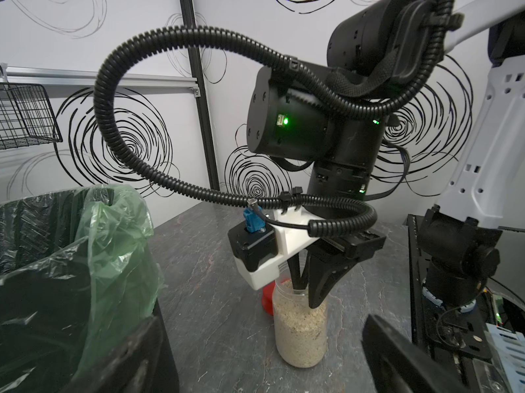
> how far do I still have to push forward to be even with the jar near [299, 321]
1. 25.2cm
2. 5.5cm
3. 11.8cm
3. 11.8cm
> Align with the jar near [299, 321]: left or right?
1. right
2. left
1. right
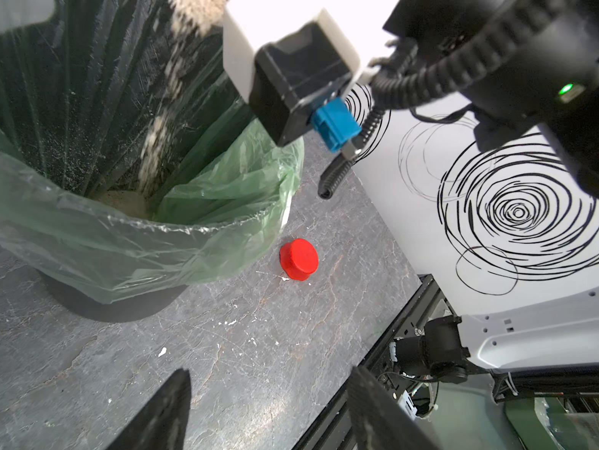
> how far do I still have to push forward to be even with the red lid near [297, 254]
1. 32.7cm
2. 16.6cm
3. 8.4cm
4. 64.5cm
1. 32.7cm
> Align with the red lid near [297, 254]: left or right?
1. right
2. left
1. right
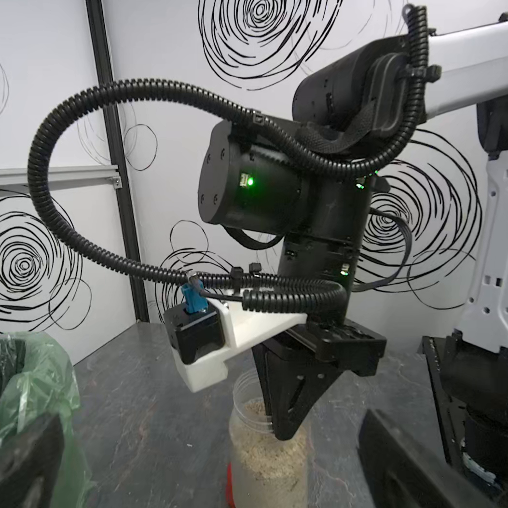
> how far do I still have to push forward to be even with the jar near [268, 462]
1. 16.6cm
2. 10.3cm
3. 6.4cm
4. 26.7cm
2. 10.3cm
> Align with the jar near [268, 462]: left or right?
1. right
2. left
1. right
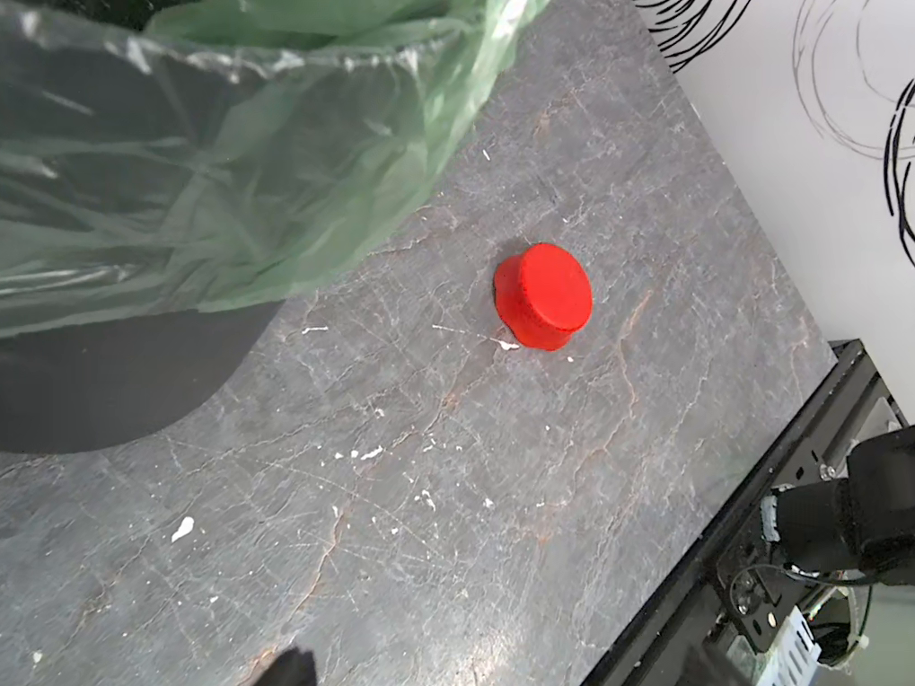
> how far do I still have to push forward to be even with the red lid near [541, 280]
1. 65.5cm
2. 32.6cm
2. 32.6cm
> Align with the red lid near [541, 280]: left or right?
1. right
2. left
1. right
